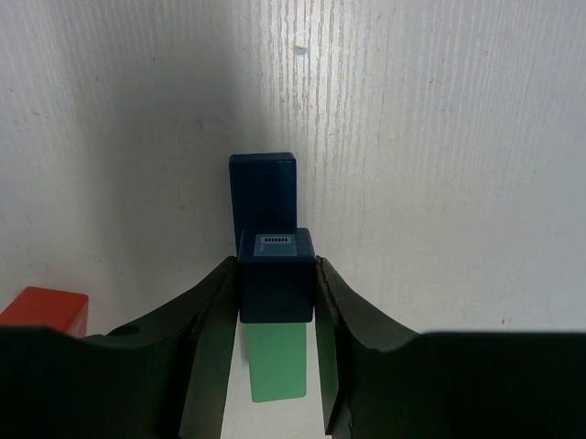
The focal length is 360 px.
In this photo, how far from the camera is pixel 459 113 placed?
17.3cm

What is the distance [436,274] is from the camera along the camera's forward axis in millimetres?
210

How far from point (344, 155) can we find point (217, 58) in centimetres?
7.2

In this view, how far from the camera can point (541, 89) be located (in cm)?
17.2

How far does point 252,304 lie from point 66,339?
0.107 m

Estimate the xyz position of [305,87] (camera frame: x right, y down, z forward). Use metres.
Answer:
(0.005, -0.061, 0.159)

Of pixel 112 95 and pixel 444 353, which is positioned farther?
pixel 112 95

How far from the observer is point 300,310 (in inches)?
5.79

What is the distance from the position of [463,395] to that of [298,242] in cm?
12.0

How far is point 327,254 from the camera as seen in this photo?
195 mm

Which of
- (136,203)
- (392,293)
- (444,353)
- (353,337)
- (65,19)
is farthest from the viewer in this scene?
(392,293)

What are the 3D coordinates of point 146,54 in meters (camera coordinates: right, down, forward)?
(-0.061, -0.070, 0.146)

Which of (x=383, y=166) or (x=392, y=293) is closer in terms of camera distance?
(x=383, y=166)

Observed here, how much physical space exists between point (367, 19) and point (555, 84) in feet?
0.328

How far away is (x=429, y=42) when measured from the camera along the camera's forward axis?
158mm

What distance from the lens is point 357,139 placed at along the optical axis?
0.172 metres

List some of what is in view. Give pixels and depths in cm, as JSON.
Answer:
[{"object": "dark blue cube", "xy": [276, 280], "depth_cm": 14.1}, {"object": "green block", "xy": [277, 366], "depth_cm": 18.4}, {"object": "blue block", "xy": [262, 189], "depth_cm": 16.3}]

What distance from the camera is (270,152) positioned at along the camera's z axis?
0.554ft
